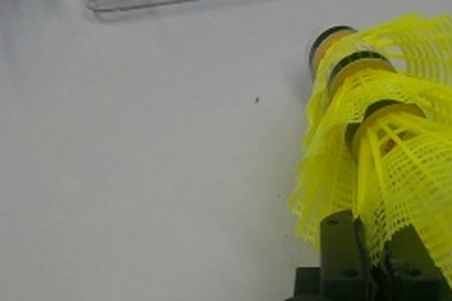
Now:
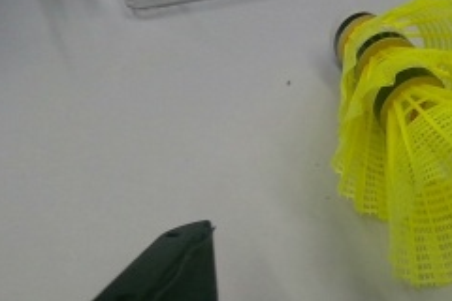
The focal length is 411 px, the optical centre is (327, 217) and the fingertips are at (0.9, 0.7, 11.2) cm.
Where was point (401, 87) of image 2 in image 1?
[377, 114]
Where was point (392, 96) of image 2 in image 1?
[367, 123]
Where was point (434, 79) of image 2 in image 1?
[414, 108]
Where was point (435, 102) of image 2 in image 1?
[416, 133]
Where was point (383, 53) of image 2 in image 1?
[360, 75]
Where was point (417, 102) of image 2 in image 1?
[394, 132]
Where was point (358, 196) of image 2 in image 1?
[319, 237]
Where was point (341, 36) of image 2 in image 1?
[318, 50]
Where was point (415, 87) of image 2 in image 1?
[393, 114]
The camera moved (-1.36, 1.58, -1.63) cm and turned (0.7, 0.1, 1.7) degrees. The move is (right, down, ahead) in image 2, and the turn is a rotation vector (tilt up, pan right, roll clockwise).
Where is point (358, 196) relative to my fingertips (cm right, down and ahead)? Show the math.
Match in image 1: (319, 237)
Lens distortion: small
Corrected for the turn = (319, 237) rotated by (-0.7, -0.1, -1.7) degrees = (319, 242)
Shift in y = 242 - 196 = 46 px
Pixels from centre = 242 - 217 = 25 px
Depth = (focal length * move down - pixels from centre * move ahead) / shift = (411 * 1.58 - 25 * (-1.63)) / 46 = (649.38 - (-40.75)) / 46 = 690.13 / 46 = 15.0 cm
Right of the camera = (x - centre x) * depth / focal length = (358 - 327) * 15.0 / 411 = 1.1 cm
Down from the camera = (y - centre y) * depth / focal length = (196 - 217) * 15.0 / 411 = -0.8 cm
From the fingertips = (right, down, depth) - fingertips = (1.1, -0.8, 15.0) - (0.9, 0.7, 11.2) = (0.2, -1.5, 3.8) cm
Would the fingertips close on that exact spot? no
